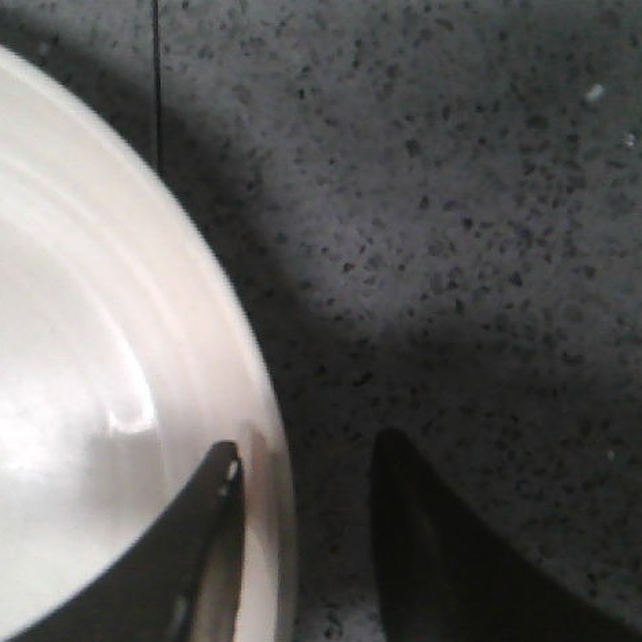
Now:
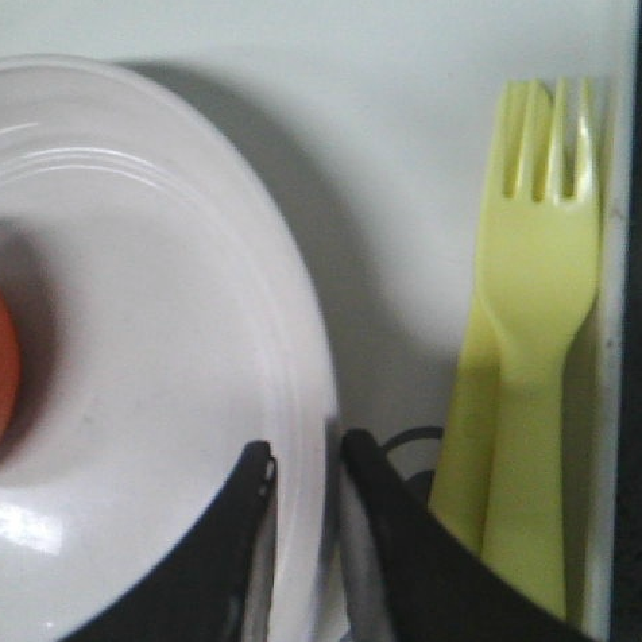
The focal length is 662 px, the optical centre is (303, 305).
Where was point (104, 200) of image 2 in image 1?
out of view
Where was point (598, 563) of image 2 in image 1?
out of view
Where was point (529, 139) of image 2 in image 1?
out of view
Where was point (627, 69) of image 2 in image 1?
out of view
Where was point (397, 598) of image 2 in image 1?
on the gripper
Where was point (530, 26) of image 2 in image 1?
out of view
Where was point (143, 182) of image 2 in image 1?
out of view
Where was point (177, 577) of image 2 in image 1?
on the gripper
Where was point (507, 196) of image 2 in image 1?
out of view
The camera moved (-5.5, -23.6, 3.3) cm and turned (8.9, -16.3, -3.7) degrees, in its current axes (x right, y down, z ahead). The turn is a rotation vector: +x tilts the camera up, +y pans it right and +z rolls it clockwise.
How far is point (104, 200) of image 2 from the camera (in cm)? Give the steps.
Same point in image 1: out of view, so can't triangulate
Estimated depth ≈ 18.4 cm
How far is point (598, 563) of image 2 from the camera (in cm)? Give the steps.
Same point in image 1: out of view, so can't triangulate
Estimated depth ≈ 12.9 cm
